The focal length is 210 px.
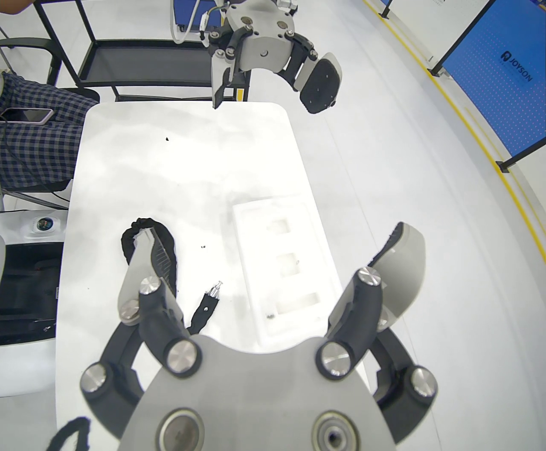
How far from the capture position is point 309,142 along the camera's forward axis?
4.605 feet

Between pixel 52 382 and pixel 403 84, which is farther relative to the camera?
pixel 403 84

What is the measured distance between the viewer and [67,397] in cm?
32.3

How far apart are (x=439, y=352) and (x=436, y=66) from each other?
2899 millimetres

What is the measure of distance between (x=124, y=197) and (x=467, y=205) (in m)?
2.186

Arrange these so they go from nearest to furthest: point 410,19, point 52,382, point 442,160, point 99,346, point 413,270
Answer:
point 413,270 → point 99,346 → point 52,382 → point 442,160 → point 410,19

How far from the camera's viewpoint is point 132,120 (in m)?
0.565

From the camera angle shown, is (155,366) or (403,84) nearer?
(155,366)

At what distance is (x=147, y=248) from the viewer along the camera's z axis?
0.101 metres

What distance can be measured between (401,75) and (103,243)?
2.859 m

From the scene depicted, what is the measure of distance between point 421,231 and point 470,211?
0.598m

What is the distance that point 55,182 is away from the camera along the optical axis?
2.029 feet

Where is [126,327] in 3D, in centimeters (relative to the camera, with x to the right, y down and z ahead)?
(-5.4, 4.3, 7.8)

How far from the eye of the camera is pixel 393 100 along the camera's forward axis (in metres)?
1.799

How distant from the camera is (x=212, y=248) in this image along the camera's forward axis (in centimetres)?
47.1

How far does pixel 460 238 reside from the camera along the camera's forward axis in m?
1.349

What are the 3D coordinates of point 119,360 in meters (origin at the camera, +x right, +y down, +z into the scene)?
(-0.051, 0.051, 0.070)

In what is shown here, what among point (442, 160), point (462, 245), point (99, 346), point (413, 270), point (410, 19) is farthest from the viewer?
point (410, 19)

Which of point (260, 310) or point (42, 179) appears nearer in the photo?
point (260, 310)

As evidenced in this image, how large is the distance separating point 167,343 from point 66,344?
48.6 cm

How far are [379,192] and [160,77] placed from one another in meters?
1.426

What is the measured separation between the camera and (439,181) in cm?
151.6

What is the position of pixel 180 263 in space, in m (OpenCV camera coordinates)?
(-0.183, 0.100, 0.447)
